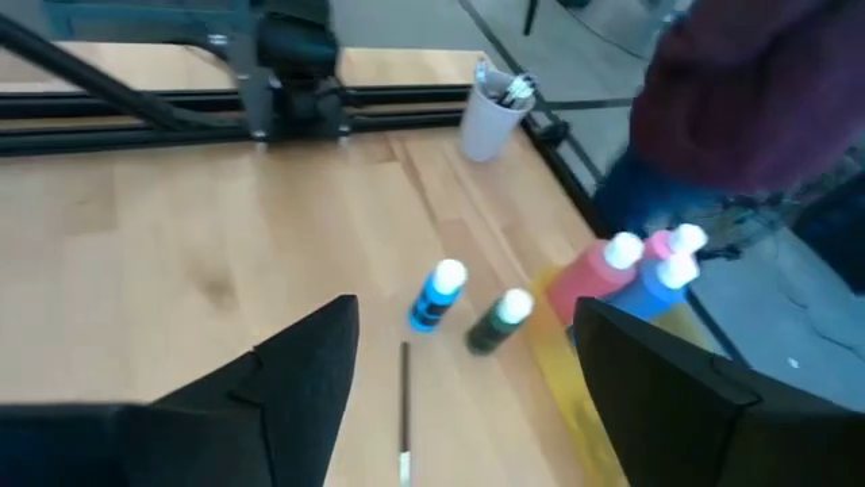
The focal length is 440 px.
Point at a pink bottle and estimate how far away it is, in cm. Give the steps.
Pixel: (602, 271)
Edges: (582, 254), (609, 293)
Apparent size = sqrt((609 - 582)^2 + (293 - 254)^2) = 47 px
Real size: about 4.4 cm
Distance from the camera = focal length * real size / apparent size = 440 * 4.4 / 47 = 41.2 cm
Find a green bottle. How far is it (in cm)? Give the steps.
Pixel: (508, 311)
Edges: (487, 309), (511, 333)
Apparent size = sqrt((511 - 487)^2 + (333 - 309)^2) = 34 px
Real size: about 3.2 cm
Distance from the camera = focal length * real size / apparent size = 440 * 3.2 / 34 = 41.4 cm
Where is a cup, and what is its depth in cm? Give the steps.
Pixel: (488, 123)
Edges: (469, 101), (511, 131)
Apparent size = sqrt((511 - 469)^2 + (131 - 101)^2) = 52 px
Real size: about 6.9 cm
Distance from the camera = focal length * real size / apparent size = 440 * 6.9 / 52 = 58.4 cm
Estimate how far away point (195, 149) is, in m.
0.51
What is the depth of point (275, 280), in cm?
44.9
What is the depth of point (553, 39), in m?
2.80
